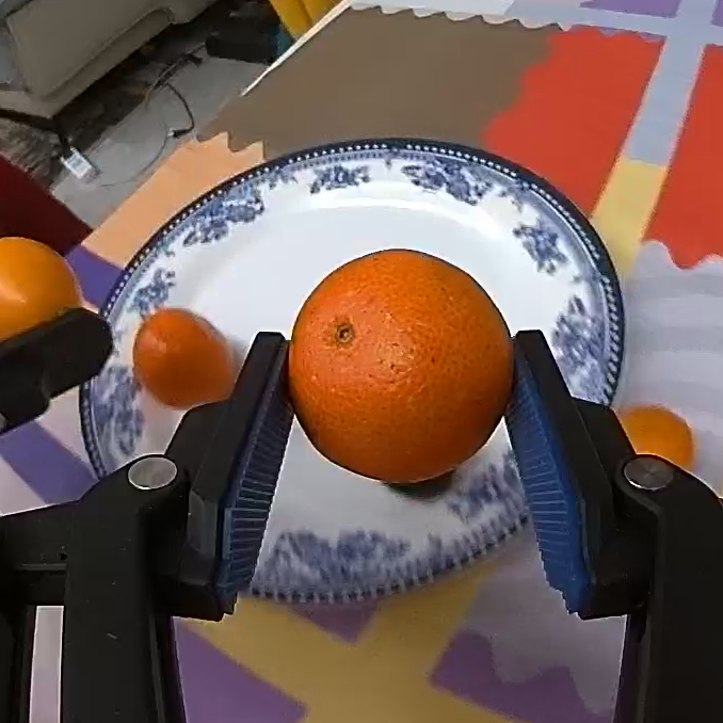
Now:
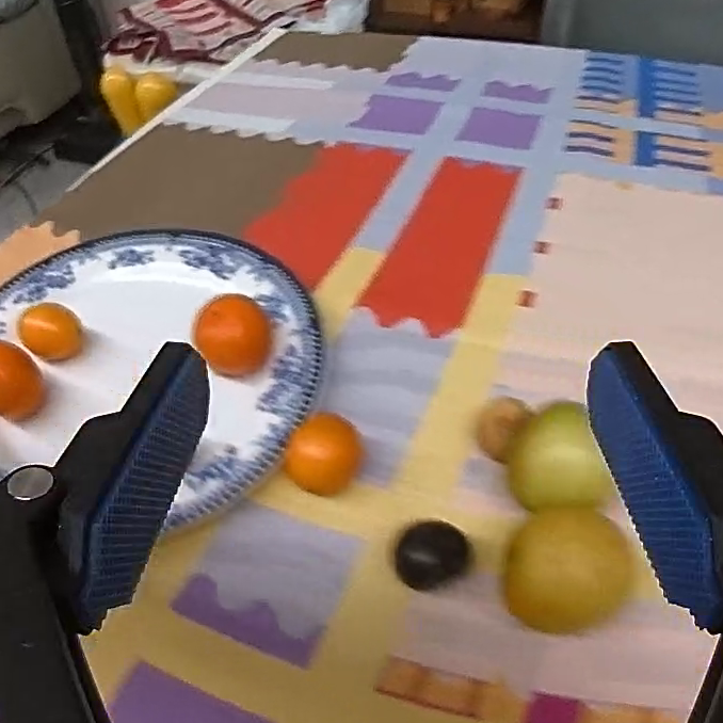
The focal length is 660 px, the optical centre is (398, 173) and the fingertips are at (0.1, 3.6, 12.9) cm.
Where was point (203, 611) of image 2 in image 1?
[474, 684]
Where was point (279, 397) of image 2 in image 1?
[571, 376]
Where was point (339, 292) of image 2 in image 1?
[621, 221]
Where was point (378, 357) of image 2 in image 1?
[683, 311]
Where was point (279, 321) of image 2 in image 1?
[555, 264]
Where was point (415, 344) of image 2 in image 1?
out of view
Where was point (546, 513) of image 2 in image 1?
out of view
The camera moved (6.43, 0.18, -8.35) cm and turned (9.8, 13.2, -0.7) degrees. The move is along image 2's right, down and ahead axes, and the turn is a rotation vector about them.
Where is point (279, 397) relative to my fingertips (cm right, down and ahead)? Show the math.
Match in image 1: (571, 376)
Lens distortion: too large to triangulate
Depth ≈ 28.9 cm
Right of the camera ≈ -5.5 cm
Down from the camera ≈ 10.3 cm
From the fingertips = (right, down, depth) − fingertips = (-5.5, 10.3, 28.9) − (0.1, 3.6, 12.9) = (-5.6, 6.7, 16.0) cm
Would closing now pinch that exact spot? no
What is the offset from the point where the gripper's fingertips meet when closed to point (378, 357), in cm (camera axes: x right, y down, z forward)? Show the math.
Match in image 1: (683, 311)
Lens distortion: too large to triangulate
Depth ≈ 32.3 cm
Right of the camera ≈ -1.0 cm
Down from the camera ≈ 9.3 cm
From the fingertips = (right, down, depth) − fingertips = (-1.0, 9.3, 32.3) − (0.1, 3.6, 12.9) = (-1.1, 5.7, 19.4) cm
Would closing now pinch that exact spot? no
